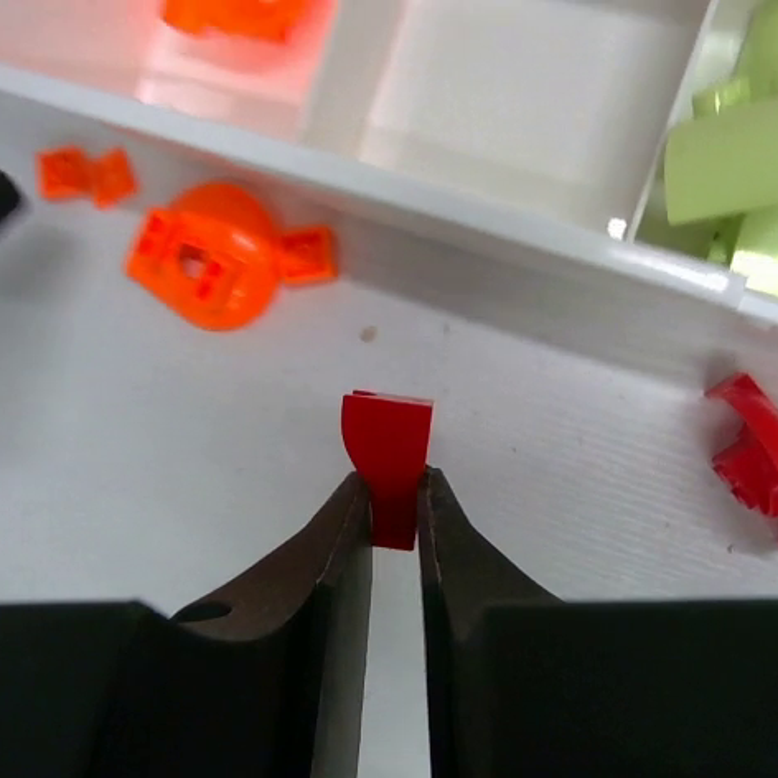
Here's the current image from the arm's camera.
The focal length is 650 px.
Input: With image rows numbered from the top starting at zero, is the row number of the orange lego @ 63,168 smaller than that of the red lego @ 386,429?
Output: Yes.
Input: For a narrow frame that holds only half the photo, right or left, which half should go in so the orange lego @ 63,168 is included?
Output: Left.
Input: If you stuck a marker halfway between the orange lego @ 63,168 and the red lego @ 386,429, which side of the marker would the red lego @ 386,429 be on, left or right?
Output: Right.
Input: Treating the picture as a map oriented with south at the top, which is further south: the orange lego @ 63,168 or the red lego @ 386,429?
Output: The orange lego.
